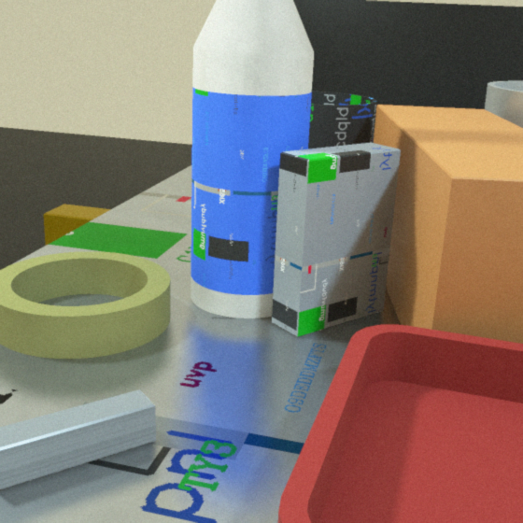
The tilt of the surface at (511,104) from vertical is 1°.
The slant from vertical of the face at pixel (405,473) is 90°.
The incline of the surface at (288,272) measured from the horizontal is 90°.
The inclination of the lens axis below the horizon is 20°.
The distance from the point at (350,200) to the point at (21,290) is 19.9 cm.
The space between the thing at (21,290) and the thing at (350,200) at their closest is 6.0 cm.
